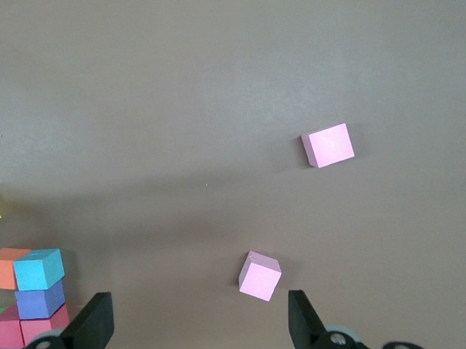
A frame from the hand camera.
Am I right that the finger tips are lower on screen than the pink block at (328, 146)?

Yes.

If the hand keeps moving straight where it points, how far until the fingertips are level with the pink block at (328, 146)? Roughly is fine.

34cm.

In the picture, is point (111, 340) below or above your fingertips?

Below.

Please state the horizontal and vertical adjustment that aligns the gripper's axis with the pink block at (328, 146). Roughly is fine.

Right: 19cm; up: 9cm.

